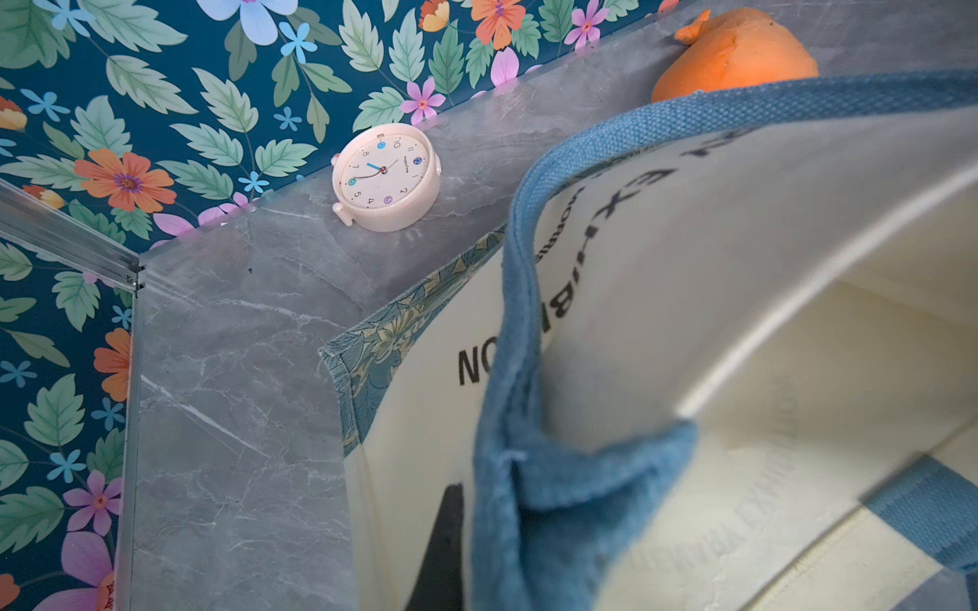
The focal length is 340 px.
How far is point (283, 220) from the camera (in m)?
0.457
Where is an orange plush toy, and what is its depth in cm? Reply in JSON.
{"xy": [741, 52], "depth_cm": 29.4}
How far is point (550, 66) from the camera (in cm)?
47.6
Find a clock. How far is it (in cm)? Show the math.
Pixel: (388, 164)
Edges: (332, 176), (440, 178)
Size in the image = √((440 − 332)² + (178 − 176)²) = 108 px
True size ≈ 13.0 cm
Distance = focal length × true size / size in the image = 340 × 13.0 / 108 = 40.9 cm
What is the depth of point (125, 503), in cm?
35.3
